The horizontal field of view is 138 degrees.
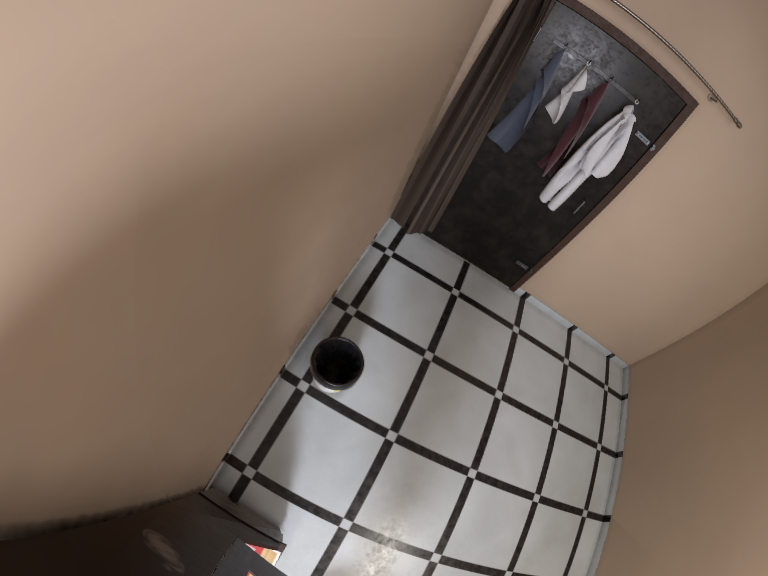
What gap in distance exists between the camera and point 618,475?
1839 millimetres

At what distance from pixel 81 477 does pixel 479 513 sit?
1.999m

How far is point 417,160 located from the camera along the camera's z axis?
82.30 inches

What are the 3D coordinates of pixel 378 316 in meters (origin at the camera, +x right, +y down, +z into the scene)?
(-0.036, 0.187, 2.085)

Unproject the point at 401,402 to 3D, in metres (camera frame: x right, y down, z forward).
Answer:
(0.105, 0.688, 1.830)

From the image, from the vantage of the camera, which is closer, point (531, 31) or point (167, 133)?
point (167, 133)

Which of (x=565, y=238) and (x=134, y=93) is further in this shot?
(x=565, y=238)

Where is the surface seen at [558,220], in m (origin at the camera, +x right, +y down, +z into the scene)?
(1.184, -0.458, 1.908)

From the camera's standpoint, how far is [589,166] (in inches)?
55.37

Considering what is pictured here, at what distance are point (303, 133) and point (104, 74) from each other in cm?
41.6

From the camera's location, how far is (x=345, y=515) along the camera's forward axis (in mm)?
1401

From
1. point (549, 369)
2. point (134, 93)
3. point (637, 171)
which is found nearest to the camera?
point (134, 93)

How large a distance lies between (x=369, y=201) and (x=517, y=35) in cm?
114.0

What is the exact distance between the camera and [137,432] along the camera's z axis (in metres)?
0.456

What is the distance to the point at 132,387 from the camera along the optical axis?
39.9 cm

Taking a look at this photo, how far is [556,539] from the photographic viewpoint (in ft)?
5.054

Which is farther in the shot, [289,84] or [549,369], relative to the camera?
[549,369]

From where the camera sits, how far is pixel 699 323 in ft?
5.709

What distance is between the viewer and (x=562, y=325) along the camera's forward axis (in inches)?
100.54

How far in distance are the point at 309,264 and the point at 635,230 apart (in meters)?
2.034

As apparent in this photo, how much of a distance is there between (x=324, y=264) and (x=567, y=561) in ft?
8.732

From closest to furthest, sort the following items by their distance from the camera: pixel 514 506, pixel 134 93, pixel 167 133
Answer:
pixel 134 93 → pixel 167 133 → pixel 514 506

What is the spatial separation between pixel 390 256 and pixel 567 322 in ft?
5.519
